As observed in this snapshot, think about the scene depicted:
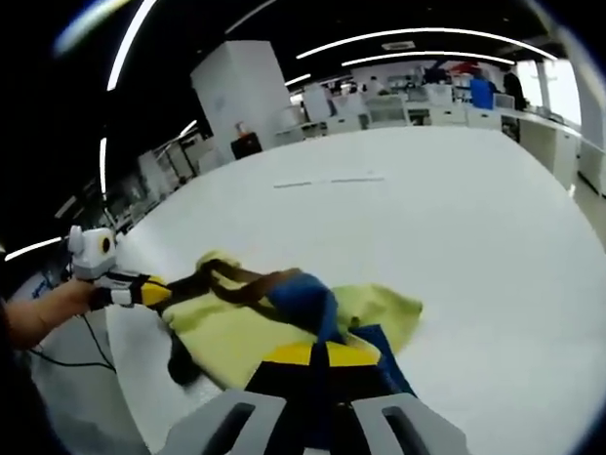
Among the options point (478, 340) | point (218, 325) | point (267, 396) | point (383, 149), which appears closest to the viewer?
point (267, 396)

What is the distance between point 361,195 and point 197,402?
0.379 metres

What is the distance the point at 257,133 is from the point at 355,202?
109.91 inches

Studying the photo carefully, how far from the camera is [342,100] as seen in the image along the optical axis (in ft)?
6.643

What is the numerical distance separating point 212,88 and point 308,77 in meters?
3.405

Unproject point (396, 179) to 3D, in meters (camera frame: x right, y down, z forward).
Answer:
(0.179, -0.097, 0.366)

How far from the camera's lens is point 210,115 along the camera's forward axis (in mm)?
2785

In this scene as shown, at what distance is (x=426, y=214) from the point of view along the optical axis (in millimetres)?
250

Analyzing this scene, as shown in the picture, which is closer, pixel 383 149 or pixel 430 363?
pixel 430 363

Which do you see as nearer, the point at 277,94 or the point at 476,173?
the point at 476,173

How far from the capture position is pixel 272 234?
0.339 metres

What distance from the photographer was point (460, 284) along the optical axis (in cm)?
14.8

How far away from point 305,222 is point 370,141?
1.687ft

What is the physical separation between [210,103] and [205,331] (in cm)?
352.5

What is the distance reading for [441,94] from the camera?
4.564ft

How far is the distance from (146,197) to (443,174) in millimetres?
5814

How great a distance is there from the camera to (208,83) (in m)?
2.414

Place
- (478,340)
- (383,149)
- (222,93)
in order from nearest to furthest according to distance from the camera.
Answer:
(478,340)
(383,149)
(222,93)

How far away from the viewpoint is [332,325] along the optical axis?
11.8cm

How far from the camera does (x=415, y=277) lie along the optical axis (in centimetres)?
17.8

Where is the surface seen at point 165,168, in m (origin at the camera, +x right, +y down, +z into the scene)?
(-3.737, -1.684, 4.575)

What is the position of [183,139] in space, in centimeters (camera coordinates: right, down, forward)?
(-304.2, -231.3, 432.2)

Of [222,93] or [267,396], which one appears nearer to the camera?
[267,396]
